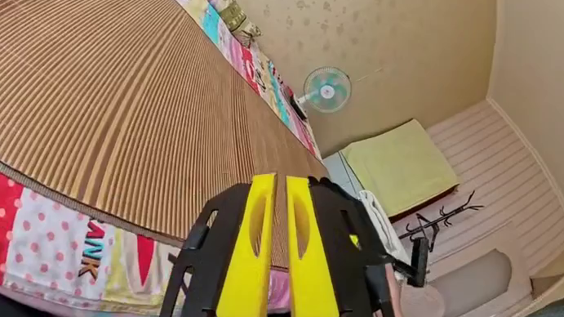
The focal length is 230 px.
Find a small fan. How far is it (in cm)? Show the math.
Location: (328, 91)
Edges: (304, 84), (349, 94)
Size in the image = sqrt((349 - 304)^2 + (94 - 84)^2) = 46 px
True size: about 40.3 cm
Depth = focal length * true size / size in the image = 230 * 40.3 / 46 = 201.5 cm
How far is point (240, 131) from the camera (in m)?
0.838
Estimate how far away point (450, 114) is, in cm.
281.2
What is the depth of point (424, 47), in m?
1.940
